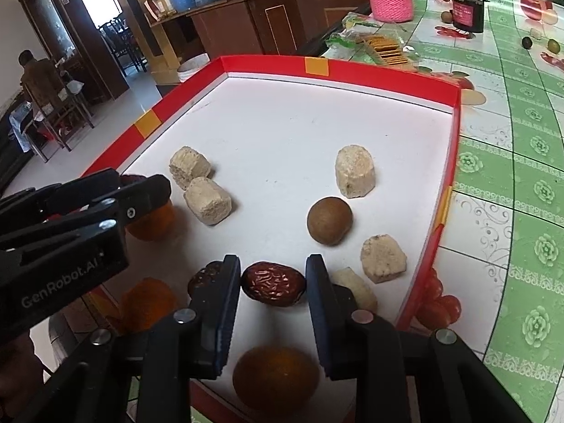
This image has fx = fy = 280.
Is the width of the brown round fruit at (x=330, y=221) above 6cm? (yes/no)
No
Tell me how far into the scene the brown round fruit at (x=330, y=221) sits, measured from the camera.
About 13.8cm
